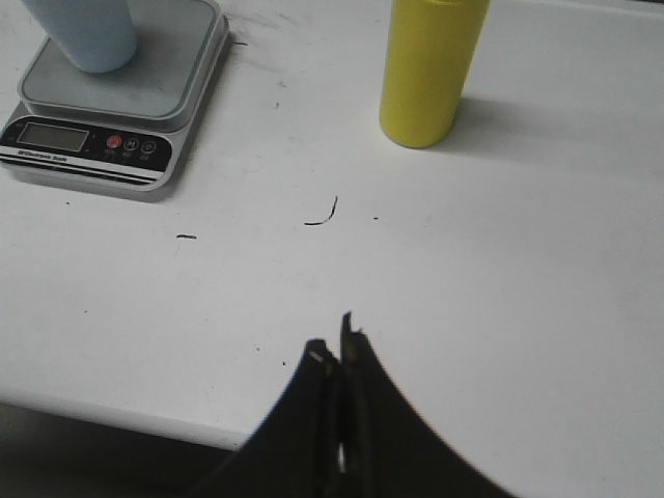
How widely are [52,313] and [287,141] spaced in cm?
22.3

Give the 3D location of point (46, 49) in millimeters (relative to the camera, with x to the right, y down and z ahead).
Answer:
(-241, -160, 439)

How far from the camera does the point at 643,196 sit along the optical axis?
409mm

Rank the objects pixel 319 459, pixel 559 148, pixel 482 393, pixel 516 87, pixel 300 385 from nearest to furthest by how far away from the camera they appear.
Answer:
pixel 319 459 < pixel 300 385 < pixel 482 393 < pixel 559 148 < pixel 516 87

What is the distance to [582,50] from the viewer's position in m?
0.48

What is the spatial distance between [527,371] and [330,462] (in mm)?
302

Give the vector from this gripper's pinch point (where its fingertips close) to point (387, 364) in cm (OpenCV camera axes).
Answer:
(3.7, 5.5, 23.1)

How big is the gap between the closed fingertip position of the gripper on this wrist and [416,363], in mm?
244

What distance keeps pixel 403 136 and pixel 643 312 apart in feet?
0.72

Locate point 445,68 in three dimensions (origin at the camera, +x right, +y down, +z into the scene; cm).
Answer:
(8.0, -11.5, 35.1)

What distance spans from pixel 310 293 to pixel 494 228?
0.15 metres

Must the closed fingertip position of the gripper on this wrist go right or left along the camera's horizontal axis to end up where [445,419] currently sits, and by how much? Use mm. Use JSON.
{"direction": "right", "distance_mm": 72}

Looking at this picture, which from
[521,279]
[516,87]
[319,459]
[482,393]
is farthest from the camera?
[516,87]

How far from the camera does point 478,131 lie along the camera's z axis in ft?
1.45

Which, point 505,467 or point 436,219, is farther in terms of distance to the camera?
point 436,219

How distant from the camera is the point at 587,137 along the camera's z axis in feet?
1.44

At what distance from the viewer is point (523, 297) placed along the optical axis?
1.211 ft

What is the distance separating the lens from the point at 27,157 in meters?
0.41

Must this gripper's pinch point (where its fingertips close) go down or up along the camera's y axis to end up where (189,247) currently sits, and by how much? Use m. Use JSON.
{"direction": "up", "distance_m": 0.024}

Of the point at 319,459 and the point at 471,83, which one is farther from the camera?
the point at 471,83

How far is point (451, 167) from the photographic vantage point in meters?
0.42

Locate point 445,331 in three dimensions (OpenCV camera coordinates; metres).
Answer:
(0.082, 0.066, 0.358)

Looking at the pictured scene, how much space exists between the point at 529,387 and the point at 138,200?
32.0cm

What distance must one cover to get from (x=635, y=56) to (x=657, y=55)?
0.02 metres

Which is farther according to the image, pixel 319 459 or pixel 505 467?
pixel 505 467

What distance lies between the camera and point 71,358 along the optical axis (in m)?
0.35

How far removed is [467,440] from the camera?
0.32 meters
